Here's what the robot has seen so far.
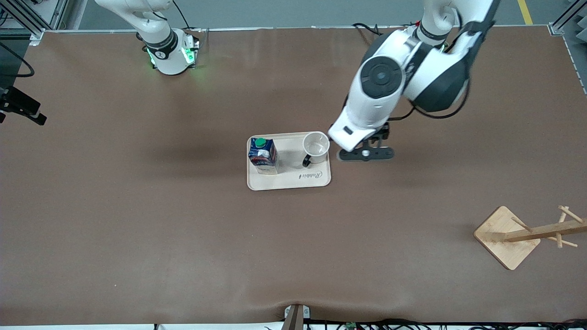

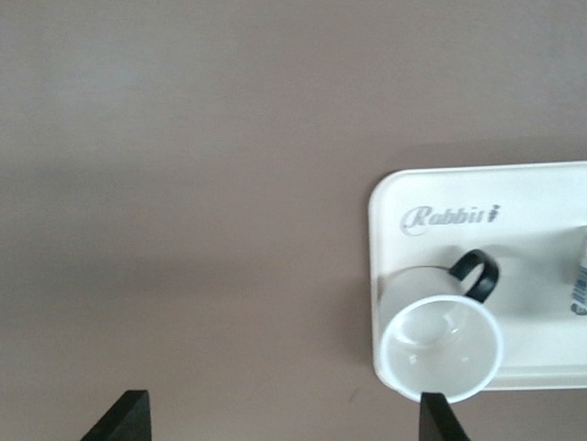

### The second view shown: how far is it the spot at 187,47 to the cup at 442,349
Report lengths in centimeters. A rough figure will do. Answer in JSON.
{"value_cm": 36}

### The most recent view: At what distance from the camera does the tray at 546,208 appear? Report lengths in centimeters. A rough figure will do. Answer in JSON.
{"value_cm": 40}

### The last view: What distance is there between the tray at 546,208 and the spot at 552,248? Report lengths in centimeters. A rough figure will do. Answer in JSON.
{"value_cm": 4}

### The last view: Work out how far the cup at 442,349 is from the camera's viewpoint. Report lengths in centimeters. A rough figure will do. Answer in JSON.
{"value_cm": 43}

